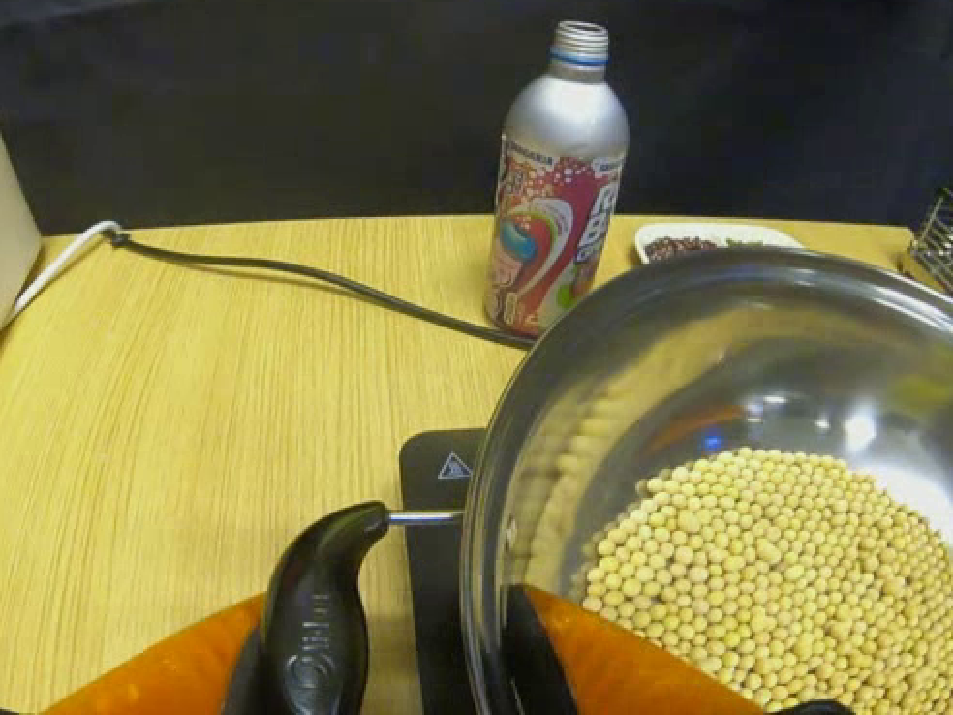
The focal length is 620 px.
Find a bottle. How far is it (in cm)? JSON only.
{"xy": [558, 192], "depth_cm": 27.0}
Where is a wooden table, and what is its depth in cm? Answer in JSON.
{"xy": [113, 483], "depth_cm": 25.5}
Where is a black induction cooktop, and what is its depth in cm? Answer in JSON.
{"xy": [436, 483], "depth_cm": 25.8}
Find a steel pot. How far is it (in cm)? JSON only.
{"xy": [888, 405], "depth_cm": 20.2}
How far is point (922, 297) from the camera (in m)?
0.184
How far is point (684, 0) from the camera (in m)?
0.442
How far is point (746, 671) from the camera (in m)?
0.153
